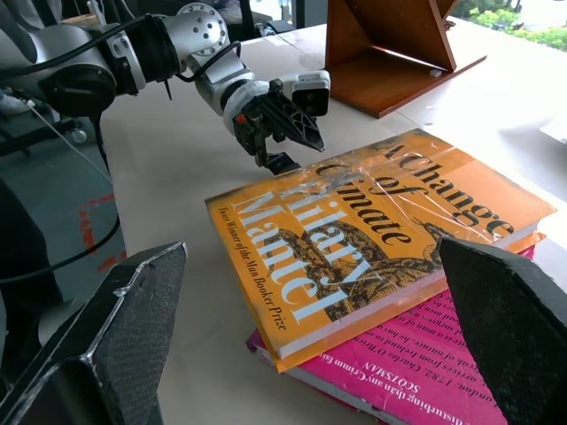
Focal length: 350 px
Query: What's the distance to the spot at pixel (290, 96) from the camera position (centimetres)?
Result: 36.3 centimetres
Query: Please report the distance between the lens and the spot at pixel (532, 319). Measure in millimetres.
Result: 64 millimetres
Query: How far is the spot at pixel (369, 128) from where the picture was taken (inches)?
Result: 19.1 inches
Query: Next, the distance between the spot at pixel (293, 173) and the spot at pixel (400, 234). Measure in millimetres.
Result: 116 millimetres
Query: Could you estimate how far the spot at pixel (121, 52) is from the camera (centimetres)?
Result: 34.5 centimetres
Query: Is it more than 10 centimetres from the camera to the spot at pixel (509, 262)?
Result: nope
